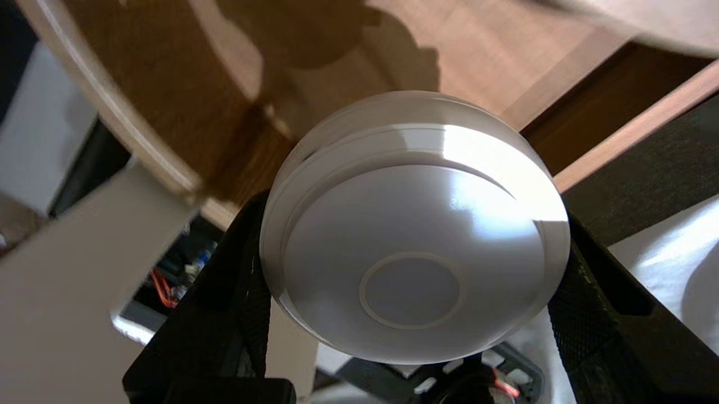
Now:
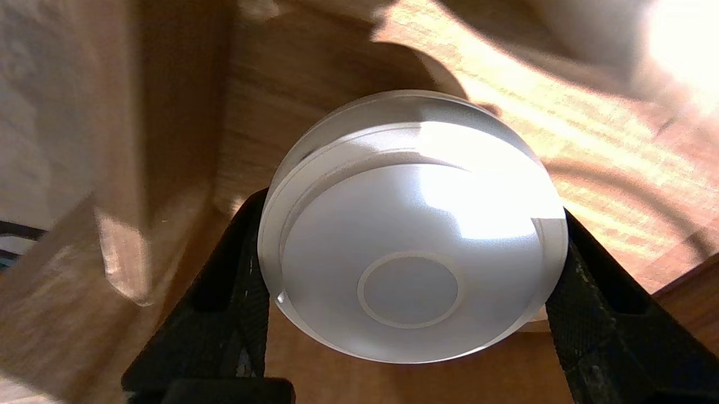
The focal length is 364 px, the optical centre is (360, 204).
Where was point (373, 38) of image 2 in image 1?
out of view
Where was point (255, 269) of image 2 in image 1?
on the gripper
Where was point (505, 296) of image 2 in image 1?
moved
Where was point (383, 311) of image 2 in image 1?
moved
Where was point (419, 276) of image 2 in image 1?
moved
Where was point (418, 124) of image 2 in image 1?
moved
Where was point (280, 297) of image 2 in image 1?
on the gripper
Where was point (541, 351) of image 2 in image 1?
hidden
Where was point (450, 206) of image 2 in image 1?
moved
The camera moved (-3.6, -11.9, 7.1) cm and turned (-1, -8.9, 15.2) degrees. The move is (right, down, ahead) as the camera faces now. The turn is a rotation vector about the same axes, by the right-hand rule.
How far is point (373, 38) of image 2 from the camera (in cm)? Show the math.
Same point in image 1: out of view, so can't triangulate
Estimated depth ≈ 12.8 cm
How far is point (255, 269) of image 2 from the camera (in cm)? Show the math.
Same point in image 1: it moves with the camera, so can't triangulate
Estimated depth ≈ 8.4 cm
